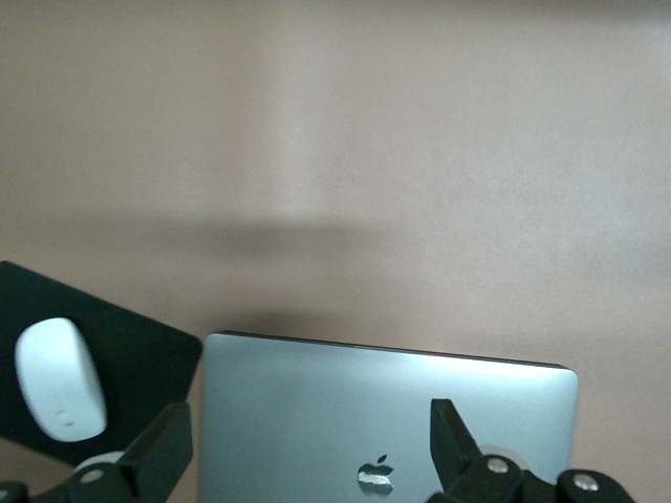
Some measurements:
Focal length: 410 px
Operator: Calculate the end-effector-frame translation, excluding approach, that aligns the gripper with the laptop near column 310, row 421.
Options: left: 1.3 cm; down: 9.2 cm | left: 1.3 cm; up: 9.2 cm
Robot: left: 1.3 cm; down: 9.2 cm
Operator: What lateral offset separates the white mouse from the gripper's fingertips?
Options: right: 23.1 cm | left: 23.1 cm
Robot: left: 23.1 cm
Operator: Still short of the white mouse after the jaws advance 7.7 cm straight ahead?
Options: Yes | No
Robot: Yes
